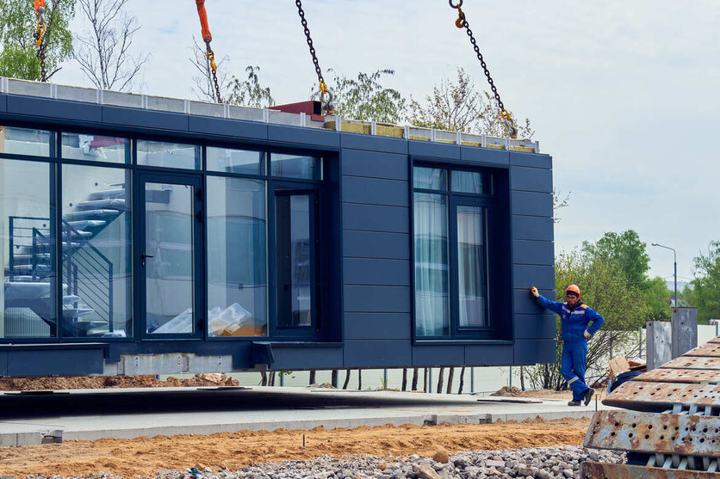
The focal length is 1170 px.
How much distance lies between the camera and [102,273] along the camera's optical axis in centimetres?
1652

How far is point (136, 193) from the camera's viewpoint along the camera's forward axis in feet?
55.2

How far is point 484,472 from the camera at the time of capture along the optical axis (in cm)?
1089

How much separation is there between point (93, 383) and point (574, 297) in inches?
567

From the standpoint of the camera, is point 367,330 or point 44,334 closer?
point 44,334

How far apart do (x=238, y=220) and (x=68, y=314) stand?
10.4ft

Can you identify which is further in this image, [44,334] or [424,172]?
[424,172]

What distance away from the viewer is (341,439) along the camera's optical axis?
1347cm

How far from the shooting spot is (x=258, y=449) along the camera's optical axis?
12.3 m

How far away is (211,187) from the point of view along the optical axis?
17739 mm

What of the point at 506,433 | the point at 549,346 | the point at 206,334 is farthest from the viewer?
the point at 549,346

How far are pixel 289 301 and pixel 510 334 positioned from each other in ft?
15.1

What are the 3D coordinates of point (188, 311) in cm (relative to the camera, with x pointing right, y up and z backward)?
(-256, -108, -1734)

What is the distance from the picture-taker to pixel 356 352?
19.0m

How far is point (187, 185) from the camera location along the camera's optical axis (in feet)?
57.2

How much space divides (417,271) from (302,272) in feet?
7.39

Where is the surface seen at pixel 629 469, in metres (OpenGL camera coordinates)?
(1.51, -1.30, -6.56)

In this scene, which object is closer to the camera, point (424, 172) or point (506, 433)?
point (506, 433)

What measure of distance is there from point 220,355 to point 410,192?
4558 mm

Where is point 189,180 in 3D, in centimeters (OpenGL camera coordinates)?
(-256, 89, -1744)

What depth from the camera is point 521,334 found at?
21.2 meters

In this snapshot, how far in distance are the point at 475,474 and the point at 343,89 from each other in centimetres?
2886

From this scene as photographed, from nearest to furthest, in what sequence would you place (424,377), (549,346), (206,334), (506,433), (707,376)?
1. (707,376)
2. (506,433)
3. (206,334)
4. (549,346)
5. (424,377)
